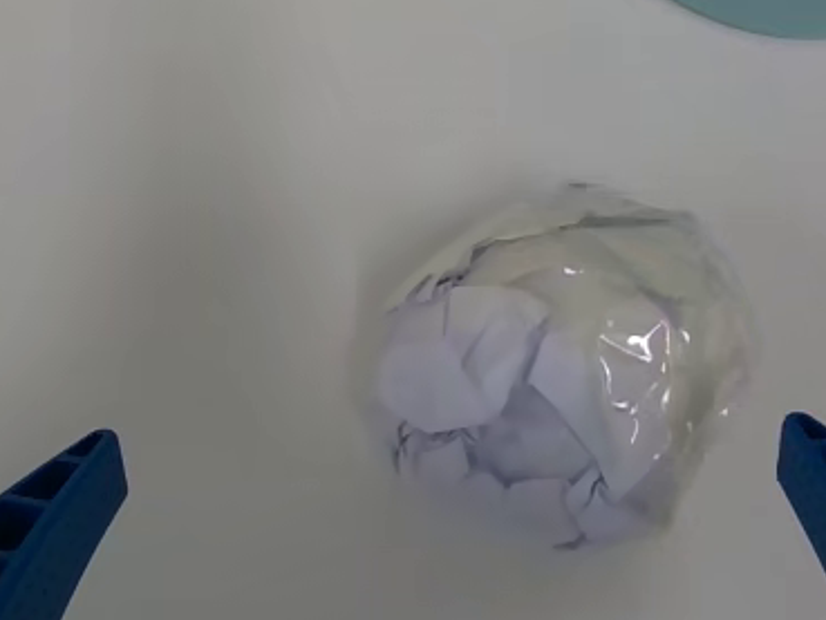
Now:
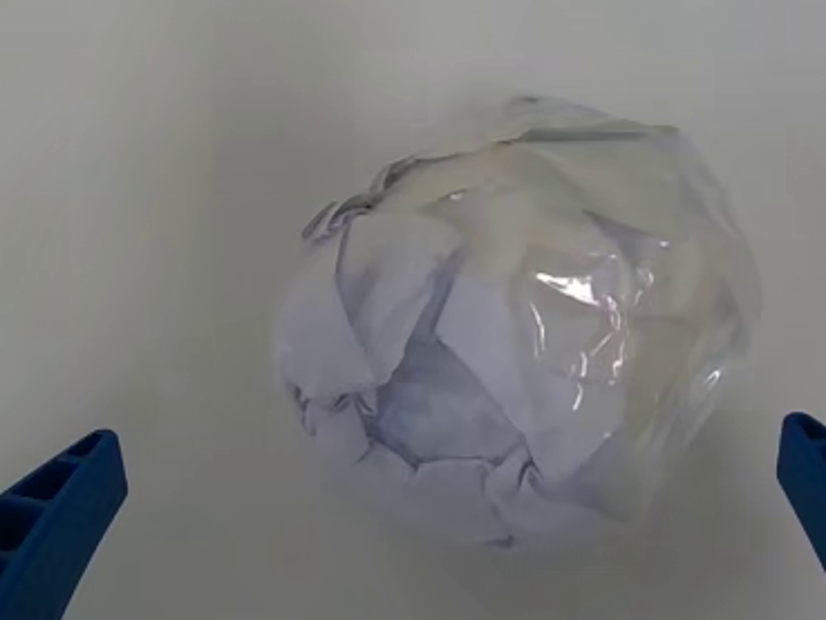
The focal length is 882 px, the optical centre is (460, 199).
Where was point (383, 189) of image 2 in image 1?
[470, 264]
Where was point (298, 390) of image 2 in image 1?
[403, 426]
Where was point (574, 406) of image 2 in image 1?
[632, 436]
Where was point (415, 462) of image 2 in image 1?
[507, 482]
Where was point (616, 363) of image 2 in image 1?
[663, 402]
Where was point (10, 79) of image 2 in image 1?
[109, 156]
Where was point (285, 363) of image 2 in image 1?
[395, 405]
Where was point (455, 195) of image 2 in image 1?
[535, 273]
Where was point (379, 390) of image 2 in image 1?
[481, 427]
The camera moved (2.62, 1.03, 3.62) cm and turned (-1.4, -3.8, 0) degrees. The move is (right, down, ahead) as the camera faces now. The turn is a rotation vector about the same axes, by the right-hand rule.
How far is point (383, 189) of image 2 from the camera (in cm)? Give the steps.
Same point in image 1: (470, 264)
Lens distortion: small
With the camera's turn undone = (470, 264) rotated by (1.4, 3.8, 0) degrees = (529, 243)
Disparity in x = 529 - 383 = 146 px
Pixels from centre = 529 - 460 = 69 px
Depth = (focal length × move right - pixels from centre × move ahead) / disparity = (882 × 2.62 - 69 × 3.62) / 146 = (2310.84 - 249.78) / 146 = 2061.06 / 146 = 14.1 cm
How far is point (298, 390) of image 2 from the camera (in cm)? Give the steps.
Same point in image 1: (403, 426)
Lens distortion: small
With the camera's turn undone = (403, 426) rotated by (1.4, 3.8, 0) degrees = (462, 403)
Disparity in x = 462 - 298 = 164 px
Pixels from centre = 462 - 460 = 2 px
Depth = (focal length × move right - pixels from centre × move ahead) / disparity = (882 × 2.62 - 2 × 3.62) / 164 = (2310.84 - 7.24) / 164 = 2303.6 / 164 = 14.0 cm
